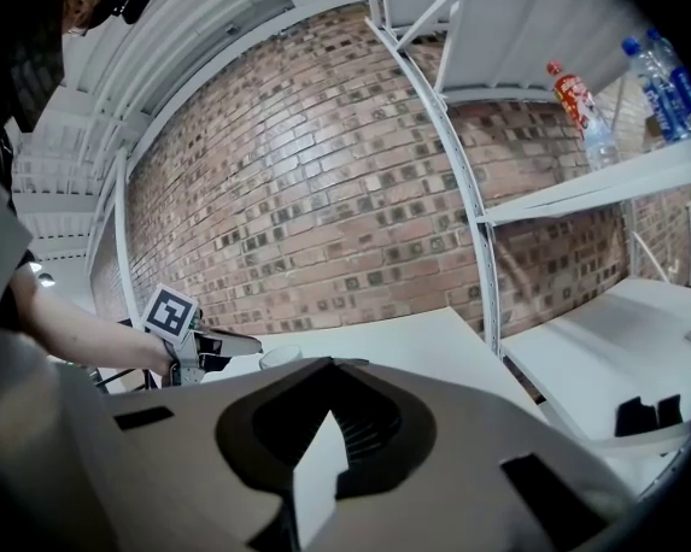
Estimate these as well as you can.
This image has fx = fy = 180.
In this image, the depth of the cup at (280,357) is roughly 13.7 inches.
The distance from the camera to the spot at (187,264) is 31.7 inches.
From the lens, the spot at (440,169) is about 19.6 inches away.
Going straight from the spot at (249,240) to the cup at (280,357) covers 21.0 inches.
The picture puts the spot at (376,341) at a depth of 19.4 inches.
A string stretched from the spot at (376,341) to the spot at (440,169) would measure 22.1 inches.
